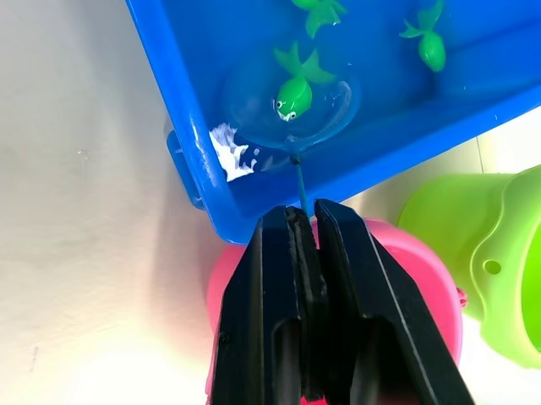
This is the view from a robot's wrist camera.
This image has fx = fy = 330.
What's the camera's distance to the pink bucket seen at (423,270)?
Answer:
164 millimeters
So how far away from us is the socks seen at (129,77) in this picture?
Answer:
I can't tell, because I don't see any socks.
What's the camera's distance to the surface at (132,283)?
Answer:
191 millimeters
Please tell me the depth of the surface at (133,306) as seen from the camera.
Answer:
194 millimeters
